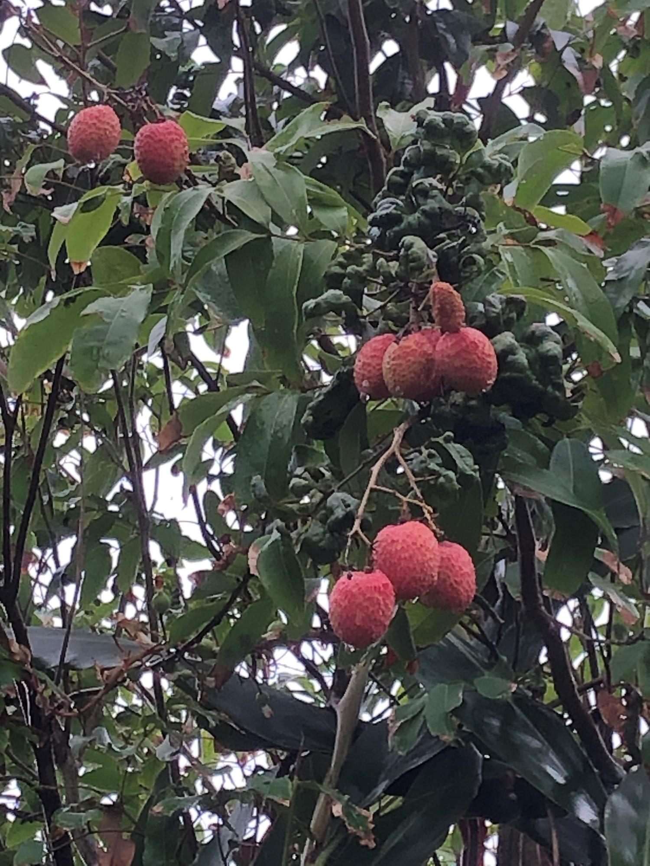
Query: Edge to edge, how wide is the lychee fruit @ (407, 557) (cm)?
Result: about 3.2 cm
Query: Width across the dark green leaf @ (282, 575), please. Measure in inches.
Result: about 0.8 in
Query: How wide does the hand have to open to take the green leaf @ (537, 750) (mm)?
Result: about 38 mm
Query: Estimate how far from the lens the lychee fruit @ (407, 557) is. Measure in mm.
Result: about 676 mm
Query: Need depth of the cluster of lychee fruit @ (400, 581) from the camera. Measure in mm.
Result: about 678 mm
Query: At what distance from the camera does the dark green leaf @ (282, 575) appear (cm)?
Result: about 73.7 cm
